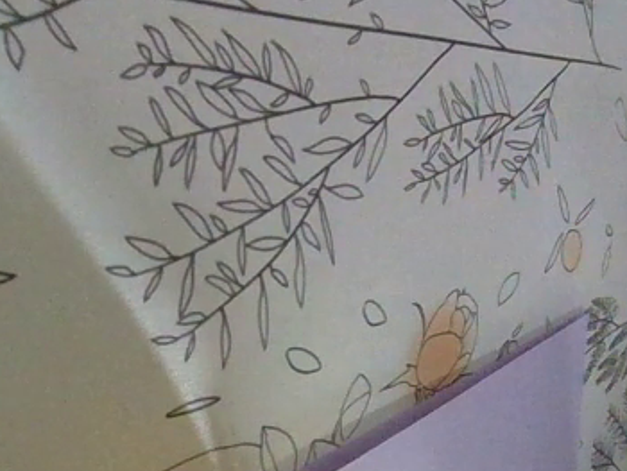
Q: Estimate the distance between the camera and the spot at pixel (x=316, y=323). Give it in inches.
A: 3.9 inches
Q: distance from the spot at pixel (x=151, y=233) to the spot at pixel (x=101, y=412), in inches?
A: 0.8 inches
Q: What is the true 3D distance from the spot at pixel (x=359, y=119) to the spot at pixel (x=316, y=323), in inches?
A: 1.2 inches
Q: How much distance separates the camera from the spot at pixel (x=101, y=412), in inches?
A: 2.9 inches
